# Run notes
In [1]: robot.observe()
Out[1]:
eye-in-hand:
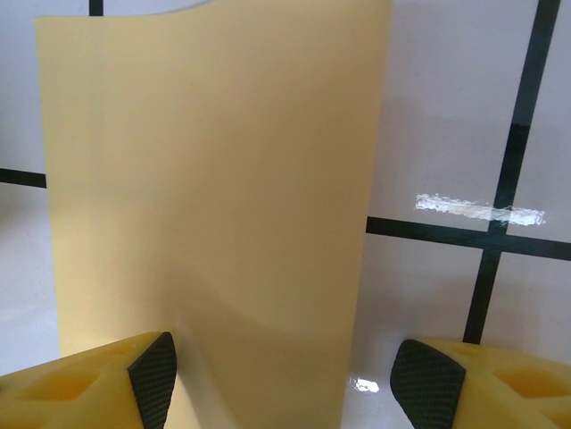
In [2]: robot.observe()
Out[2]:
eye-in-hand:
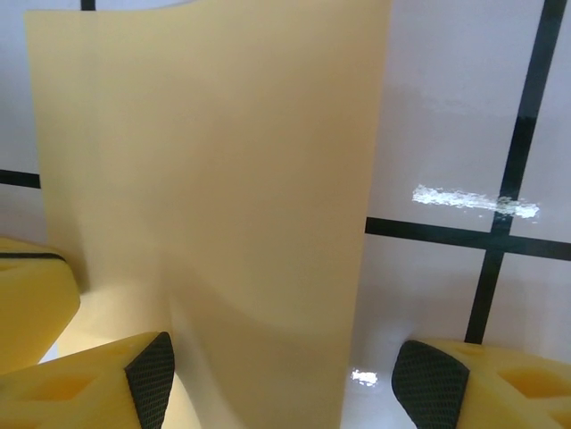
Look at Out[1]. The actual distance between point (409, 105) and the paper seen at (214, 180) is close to 0.044 m.
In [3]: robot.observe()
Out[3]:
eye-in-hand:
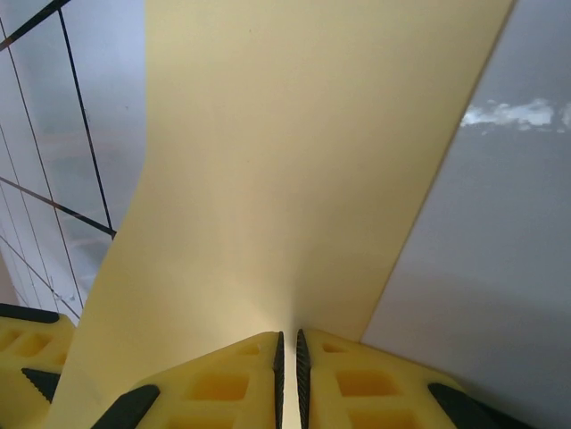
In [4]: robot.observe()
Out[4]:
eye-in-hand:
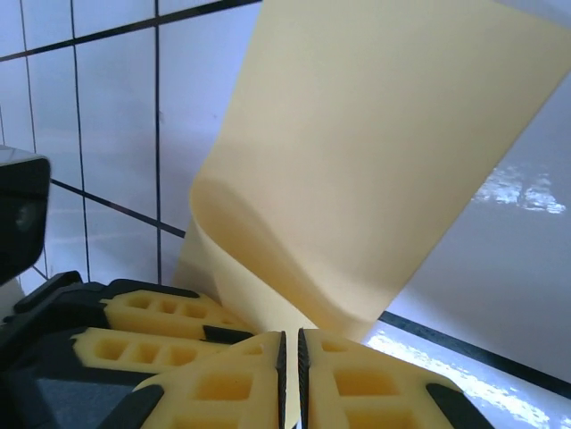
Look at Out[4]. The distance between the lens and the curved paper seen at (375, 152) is 0.105 m.
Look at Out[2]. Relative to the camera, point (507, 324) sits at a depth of 0.074 m.
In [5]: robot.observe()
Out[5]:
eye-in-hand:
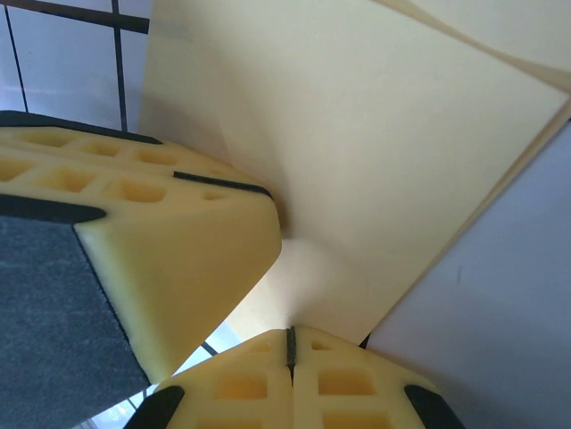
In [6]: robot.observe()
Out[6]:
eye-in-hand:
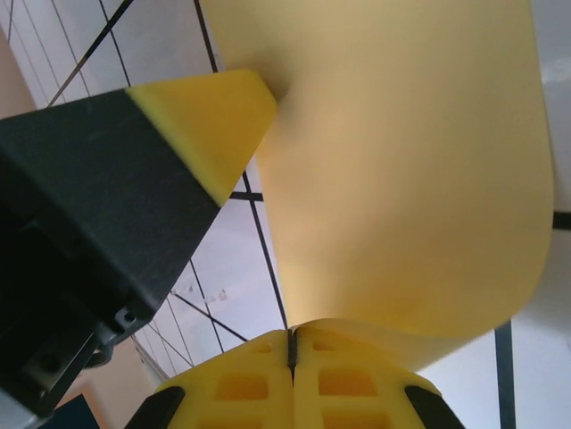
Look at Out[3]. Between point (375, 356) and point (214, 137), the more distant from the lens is point (214, 137).
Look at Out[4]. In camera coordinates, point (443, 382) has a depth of 0.064 m.
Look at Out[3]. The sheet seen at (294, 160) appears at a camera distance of 0.078 m.
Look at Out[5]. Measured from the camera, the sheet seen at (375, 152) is 0.065 m away.
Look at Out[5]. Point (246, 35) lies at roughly 0.076 m from the camera.
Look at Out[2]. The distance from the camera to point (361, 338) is 0.081 m.
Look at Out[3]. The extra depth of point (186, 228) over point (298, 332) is 0.027 m.
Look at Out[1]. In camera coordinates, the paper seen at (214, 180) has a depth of 0.079 m.
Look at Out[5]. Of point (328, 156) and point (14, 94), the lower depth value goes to point (328, 156).
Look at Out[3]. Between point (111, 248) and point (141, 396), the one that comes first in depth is point (141, 396).
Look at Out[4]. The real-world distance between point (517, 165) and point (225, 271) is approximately 0.117 m.
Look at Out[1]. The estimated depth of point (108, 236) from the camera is 0.087 m.
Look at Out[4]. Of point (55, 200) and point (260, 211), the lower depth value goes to point (260, 211).
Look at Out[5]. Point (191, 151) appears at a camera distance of 0.095 m.
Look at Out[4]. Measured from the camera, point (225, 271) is 0.159 m away.
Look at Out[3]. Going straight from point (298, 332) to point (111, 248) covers 0.125 m.
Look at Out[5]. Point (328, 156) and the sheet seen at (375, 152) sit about 0.010 m from each other.
